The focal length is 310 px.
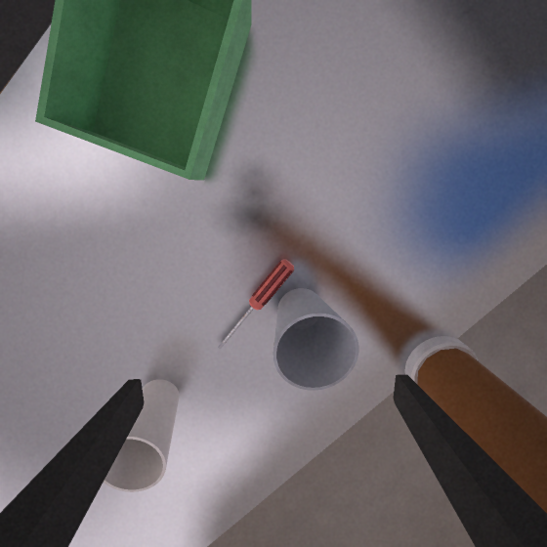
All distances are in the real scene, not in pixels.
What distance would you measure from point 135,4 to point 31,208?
0.23 metres

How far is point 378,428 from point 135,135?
2.563 ft

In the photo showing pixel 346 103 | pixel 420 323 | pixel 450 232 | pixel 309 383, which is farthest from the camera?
pixel 420 323

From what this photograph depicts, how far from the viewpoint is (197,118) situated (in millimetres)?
318

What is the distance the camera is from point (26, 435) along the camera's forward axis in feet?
1.35

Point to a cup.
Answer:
(313, 342)

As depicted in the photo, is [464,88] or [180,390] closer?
[464,88]

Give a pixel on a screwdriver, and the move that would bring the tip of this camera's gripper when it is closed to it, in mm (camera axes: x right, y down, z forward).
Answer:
(265, 291), offset (-8, -24, 236)

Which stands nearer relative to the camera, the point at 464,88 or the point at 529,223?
the point at 464,88

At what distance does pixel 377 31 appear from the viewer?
309mm

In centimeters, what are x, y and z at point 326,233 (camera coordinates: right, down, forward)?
(6.1, -4.6, 36.3)

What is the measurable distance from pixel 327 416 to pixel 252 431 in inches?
4.16

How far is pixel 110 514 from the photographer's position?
459mm

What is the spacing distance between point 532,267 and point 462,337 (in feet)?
1.40

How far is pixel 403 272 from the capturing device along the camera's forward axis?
382 mm

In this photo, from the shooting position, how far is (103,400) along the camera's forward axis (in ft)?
1.33

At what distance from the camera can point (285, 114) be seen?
1.066ft

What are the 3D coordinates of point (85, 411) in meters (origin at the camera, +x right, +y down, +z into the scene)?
(-0.244, 0.180, 0.408)

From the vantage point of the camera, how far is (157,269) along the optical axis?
1.187 ft

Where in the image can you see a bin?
(145,76)
